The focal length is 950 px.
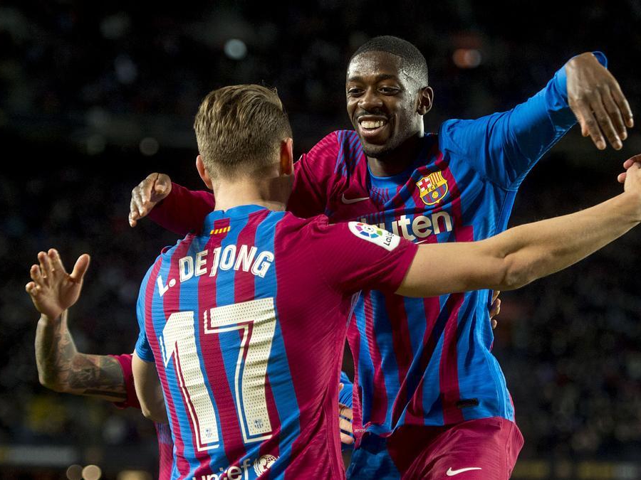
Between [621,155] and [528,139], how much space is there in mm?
21414

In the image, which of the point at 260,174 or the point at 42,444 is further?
the point at 42,444

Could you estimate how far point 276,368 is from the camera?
10.1 feet

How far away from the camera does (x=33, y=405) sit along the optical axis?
50.8ft

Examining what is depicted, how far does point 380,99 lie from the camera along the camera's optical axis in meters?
4.19

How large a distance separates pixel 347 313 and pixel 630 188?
41.4 inches

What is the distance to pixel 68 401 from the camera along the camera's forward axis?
15778 millimetres

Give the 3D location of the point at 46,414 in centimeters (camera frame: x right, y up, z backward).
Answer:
(-447, -285, -1547)

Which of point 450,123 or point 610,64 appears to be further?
point 610,64

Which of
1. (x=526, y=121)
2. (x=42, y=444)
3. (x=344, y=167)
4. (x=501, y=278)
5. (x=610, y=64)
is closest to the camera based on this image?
(x=501, y=278)

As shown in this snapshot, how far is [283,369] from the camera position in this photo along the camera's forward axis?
309cm

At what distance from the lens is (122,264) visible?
60.4 feet

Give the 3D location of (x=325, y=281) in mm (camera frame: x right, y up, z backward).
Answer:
(15, -135, -3088)

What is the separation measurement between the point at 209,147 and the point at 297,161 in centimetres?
132

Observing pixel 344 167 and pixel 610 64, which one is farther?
pixel 610 64

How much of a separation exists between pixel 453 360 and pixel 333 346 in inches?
38.3

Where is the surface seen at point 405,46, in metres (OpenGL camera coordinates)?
(0.39, 0.89, -4.34)

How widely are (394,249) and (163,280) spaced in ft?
2.77

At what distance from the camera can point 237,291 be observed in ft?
10.2

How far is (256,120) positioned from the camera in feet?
10.7

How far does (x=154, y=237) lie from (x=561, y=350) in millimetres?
8521

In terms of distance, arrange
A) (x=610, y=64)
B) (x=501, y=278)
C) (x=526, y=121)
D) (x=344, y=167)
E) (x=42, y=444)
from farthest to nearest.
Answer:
(x=610, y=64) > (x=42, y=444) > (x=344, y=167) > (x=526, y=121) > (x=501, y=278)

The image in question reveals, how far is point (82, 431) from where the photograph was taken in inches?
607
